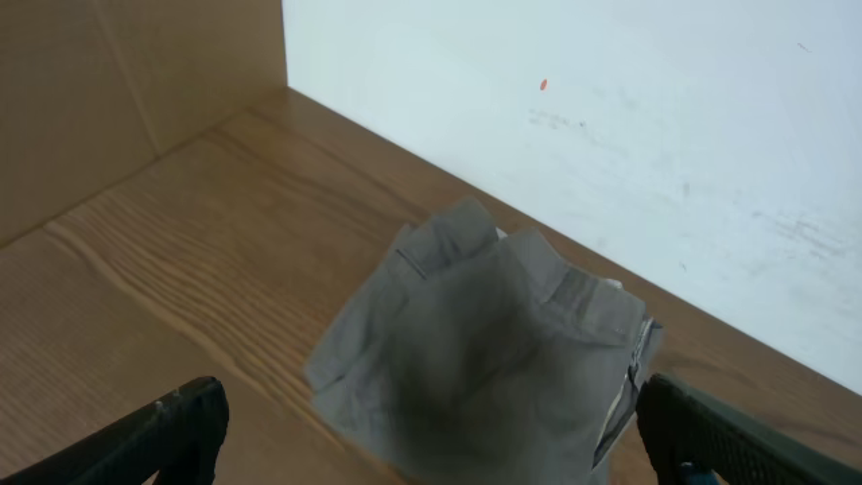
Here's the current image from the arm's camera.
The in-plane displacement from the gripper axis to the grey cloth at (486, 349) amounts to 1.8 in to the right and 7.2 in down.
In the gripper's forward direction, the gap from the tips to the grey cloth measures 9.3 in.
